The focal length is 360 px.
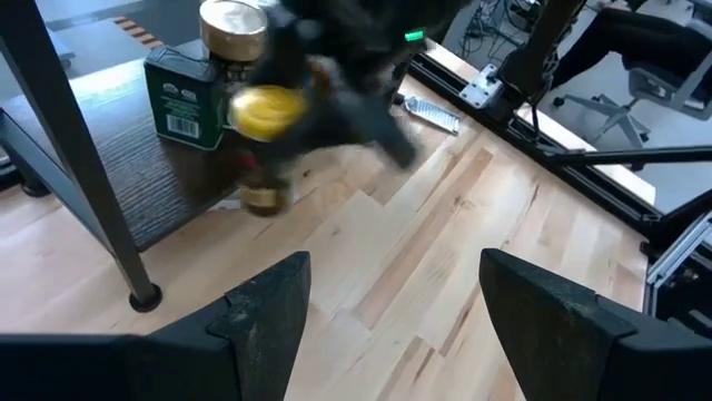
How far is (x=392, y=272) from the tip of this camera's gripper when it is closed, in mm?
369

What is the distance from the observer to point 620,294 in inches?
22.27

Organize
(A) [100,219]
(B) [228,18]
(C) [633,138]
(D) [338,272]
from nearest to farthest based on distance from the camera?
(A) [100,219] < (B) [228,18] < (D) [338,272] < (C) [633,138]

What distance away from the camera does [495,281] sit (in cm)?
9.5

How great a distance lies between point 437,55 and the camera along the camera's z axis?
32.53 inches

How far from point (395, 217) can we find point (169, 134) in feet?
1.010

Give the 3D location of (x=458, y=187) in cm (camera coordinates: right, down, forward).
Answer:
(16.7, -2.7, 60.0)

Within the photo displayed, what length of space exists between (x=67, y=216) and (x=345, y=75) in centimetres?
36.8

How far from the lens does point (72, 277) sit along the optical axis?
1.181 feet

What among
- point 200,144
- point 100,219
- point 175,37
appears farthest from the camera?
point 175,37

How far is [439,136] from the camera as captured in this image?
2.185ft

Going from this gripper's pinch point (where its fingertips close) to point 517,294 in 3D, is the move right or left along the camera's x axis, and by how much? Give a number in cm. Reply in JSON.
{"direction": "right", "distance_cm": 2.7}

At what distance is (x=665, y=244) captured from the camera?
639 mm

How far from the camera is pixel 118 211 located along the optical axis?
0.800 feet

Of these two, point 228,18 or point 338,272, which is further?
point 338,272

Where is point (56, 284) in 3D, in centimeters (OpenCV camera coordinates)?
(-29.9, 8.0, 35.3)

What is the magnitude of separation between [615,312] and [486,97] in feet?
2.466

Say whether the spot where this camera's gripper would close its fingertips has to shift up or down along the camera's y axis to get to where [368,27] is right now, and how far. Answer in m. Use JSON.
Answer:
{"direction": "up", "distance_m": 0.123}

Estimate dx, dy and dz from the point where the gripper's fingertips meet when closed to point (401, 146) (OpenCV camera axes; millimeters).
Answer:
(13, -50, 86)

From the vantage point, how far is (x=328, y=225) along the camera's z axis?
48.4 cm

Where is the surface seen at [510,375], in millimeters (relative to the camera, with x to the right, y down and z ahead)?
(184, 208, 434)

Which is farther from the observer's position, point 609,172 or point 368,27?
point 609,172

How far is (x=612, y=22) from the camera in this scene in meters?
2.090

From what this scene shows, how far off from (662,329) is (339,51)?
0.705 ft

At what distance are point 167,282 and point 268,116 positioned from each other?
0.247 metres

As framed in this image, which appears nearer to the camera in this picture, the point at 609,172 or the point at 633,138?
the point at 609,172

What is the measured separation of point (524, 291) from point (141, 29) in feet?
7.375
